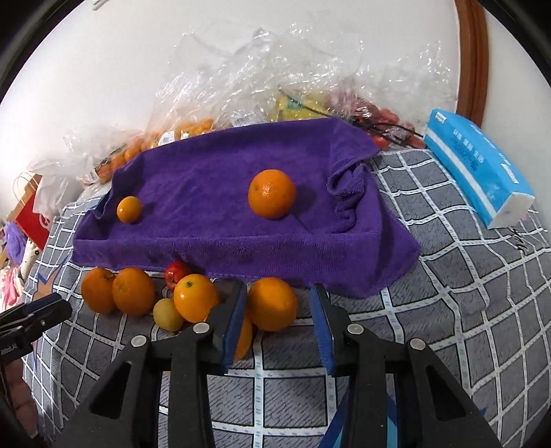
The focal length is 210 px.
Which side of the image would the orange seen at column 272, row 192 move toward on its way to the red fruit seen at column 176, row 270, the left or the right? Left
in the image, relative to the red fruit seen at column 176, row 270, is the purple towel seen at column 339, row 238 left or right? Right
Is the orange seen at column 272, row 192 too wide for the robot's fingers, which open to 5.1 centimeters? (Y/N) N
